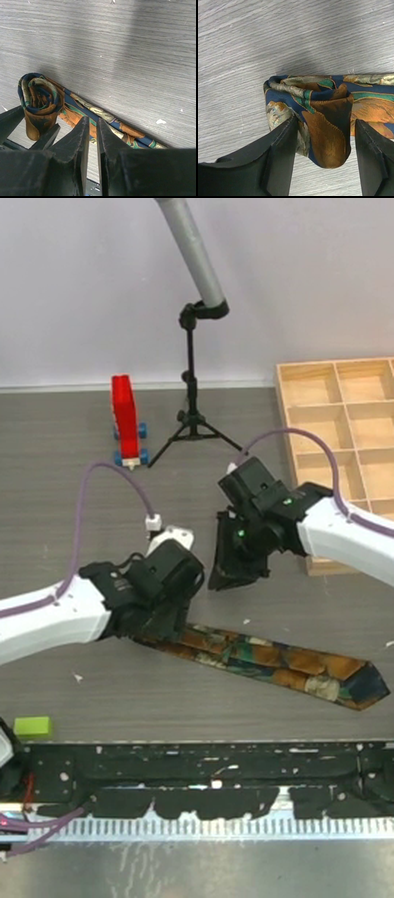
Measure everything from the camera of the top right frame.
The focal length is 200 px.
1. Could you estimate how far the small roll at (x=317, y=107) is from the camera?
Depth: 11.7 cm.
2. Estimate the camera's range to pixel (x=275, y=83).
14.7 cm from the camera.
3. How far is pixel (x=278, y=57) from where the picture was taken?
17.4 cm from the camera.
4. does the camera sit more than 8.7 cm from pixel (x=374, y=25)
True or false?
True
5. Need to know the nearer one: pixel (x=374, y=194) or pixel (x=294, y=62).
That's pixel (x=374, y=194).
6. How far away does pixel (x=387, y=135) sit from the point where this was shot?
Looks like 17.2 cm.
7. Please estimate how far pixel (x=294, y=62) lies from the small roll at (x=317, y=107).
They're about 6.8 cm apart.
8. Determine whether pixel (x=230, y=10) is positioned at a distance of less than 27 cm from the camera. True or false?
True
